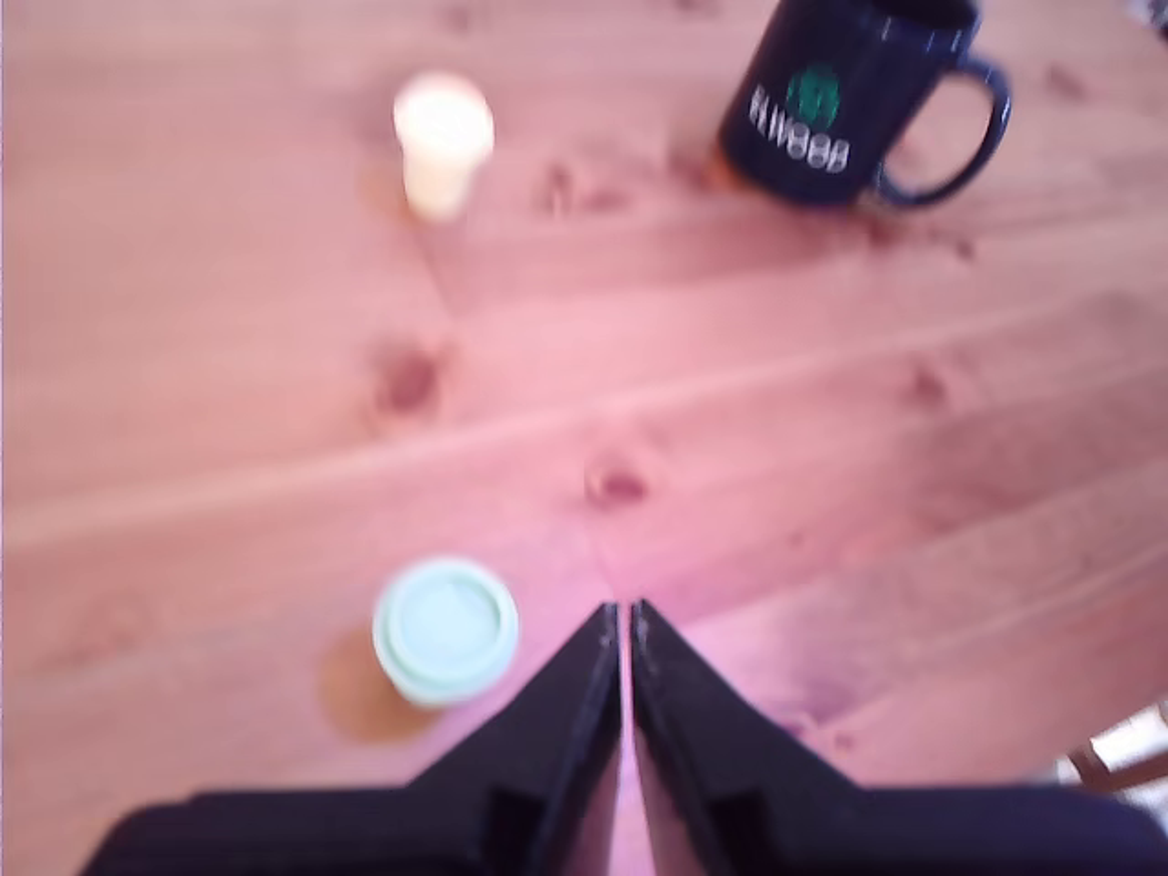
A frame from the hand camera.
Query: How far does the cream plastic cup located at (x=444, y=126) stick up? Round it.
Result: It stands 4 cm high.
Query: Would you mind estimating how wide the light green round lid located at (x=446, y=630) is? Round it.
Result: 4 cm
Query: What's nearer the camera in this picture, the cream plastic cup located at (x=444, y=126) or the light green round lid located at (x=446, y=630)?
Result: The light green round lid is closer.
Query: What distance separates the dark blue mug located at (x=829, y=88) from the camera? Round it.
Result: That's 36 cm.
